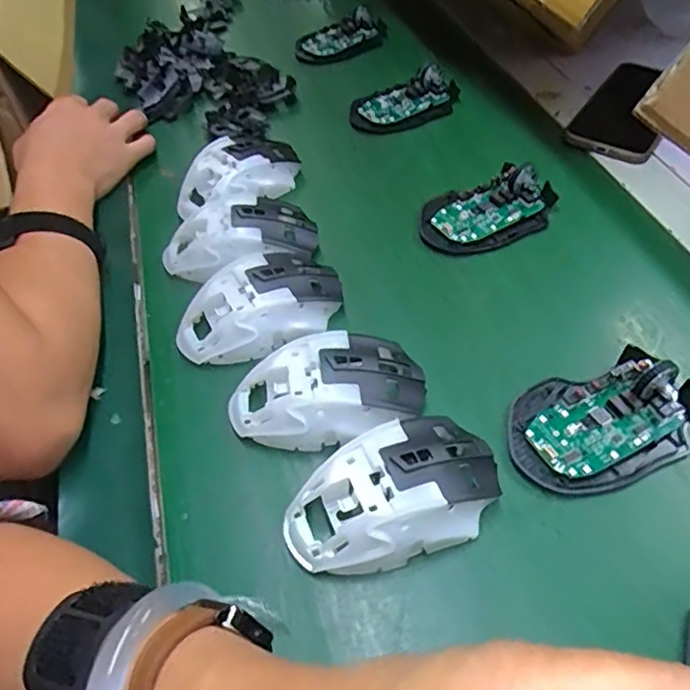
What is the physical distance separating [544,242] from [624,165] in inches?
5.25

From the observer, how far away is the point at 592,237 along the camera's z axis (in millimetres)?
454

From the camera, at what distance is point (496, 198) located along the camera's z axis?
0.471 m

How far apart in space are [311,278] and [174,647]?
26.5 centimetres

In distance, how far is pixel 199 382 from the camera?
1.253 feet

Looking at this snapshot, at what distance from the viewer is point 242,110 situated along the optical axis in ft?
1.896

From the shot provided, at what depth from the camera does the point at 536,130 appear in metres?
0.552

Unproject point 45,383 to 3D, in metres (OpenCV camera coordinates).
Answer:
(-0.153, 0.019, 0.304)

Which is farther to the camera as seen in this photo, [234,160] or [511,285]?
[234,160]

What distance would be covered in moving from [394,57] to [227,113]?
0.203 m

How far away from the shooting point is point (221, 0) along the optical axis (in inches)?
28.18

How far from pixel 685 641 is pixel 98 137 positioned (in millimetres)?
521

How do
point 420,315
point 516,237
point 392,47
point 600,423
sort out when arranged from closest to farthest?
point 600,423, point 420,315, point 516,237, point 392,47

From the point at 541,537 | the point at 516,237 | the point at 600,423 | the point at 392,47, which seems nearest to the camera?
the point at 541,537

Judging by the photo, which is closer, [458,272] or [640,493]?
[640,493]

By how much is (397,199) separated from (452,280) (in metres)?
0.107

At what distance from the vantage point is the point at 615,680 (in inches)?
5.43

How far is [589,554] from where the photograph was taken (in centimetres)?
30.1

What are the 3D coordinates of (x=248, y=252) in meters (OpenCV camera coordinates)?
(-0.067, -0.064, 0.411)

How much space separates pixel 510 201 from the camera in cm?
47.0

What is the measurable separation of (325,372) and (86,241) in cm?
20.5

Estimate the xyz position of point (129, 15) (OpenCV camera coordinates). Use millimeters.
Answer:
(-265, -405, 731)

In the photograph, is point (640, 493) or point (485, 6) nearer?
point (640, 493)
